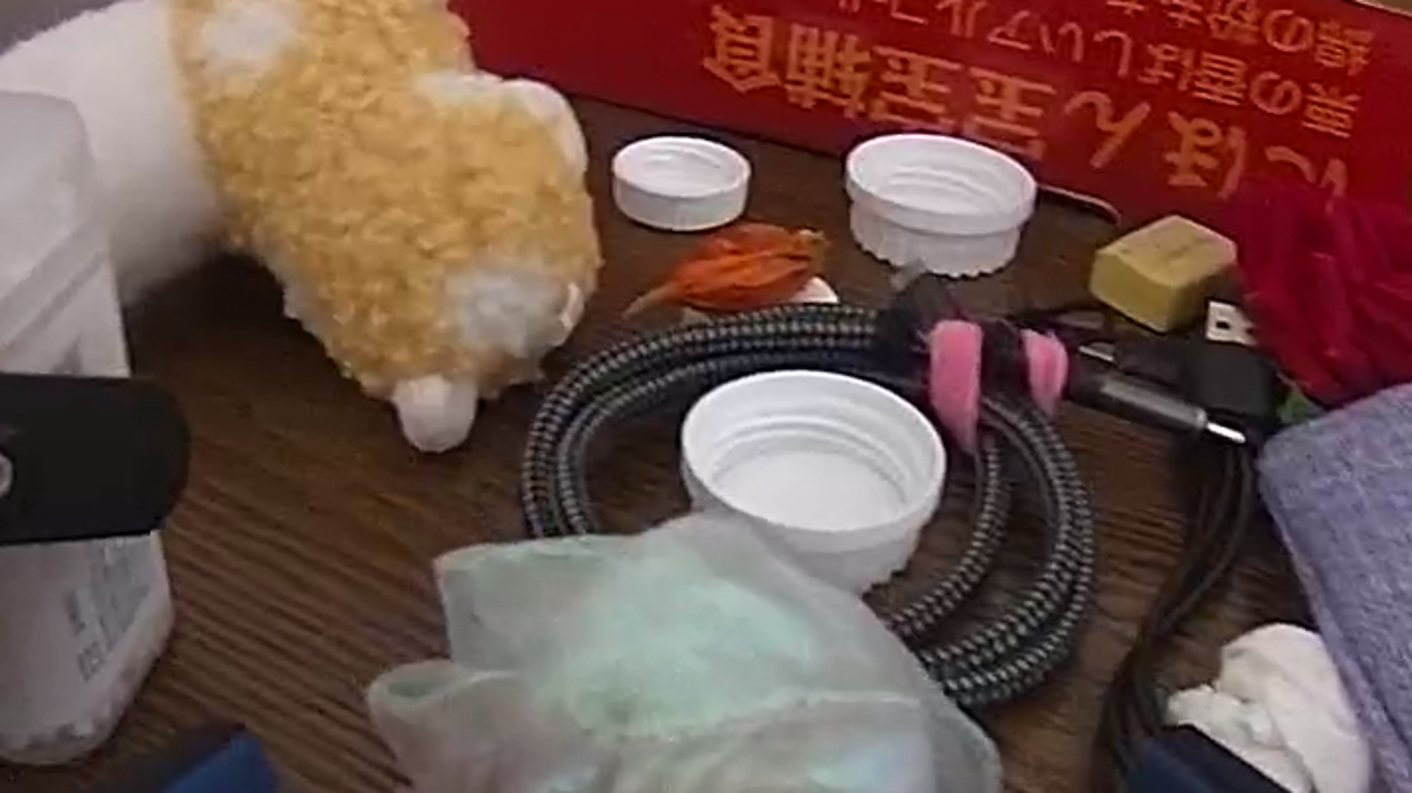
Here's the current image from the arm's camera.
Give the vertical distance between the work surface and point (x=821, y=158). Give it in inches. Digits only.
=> 0.0
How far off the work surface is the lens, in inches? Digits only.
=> 6.0
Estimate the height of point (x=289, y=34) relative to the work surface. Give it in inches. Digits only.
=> 2.4
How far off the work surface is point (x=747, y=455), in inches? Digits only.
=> 0.7
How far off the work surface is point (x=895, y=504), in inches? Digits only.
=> 0.7
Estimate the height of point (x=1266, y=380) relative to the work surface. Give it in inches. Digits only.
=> 0.6
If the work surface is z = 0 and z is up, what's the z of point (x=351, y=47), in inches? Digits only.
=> 2.3
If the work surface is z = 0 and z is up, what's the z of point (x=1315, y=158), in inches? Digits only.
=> 1.3
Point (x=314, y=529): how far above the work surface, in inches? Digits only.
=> 0.0
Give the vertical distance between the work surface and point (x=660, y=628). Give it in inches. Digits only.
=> 2.1
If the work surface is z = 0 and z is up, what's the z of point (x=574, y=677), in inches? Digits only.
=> 2.0
